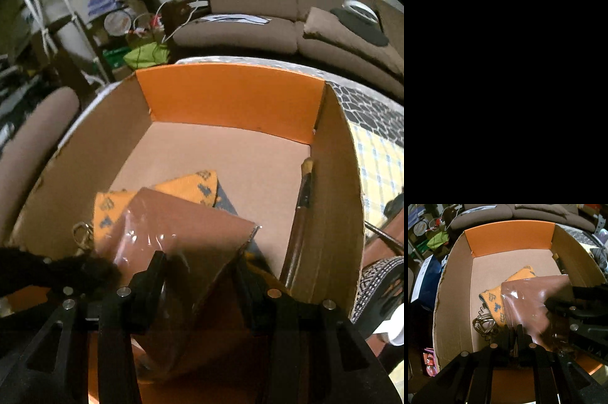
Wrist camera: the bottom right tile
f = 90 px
Query: Tell me if the flat brown packet at (529, 296) is farther away than the orange patterned cloth at (521, 275).
Result: no
Query: I'm trying to tell which is farther from the camera, the surface at (441, 360) or the surface at (547, 258).
Result: the surface at (547, 258)
Query: Can you measure the surface at (534, 222) to the flat brown packet at (529, 296)?
Result: roughly 19.0 cm
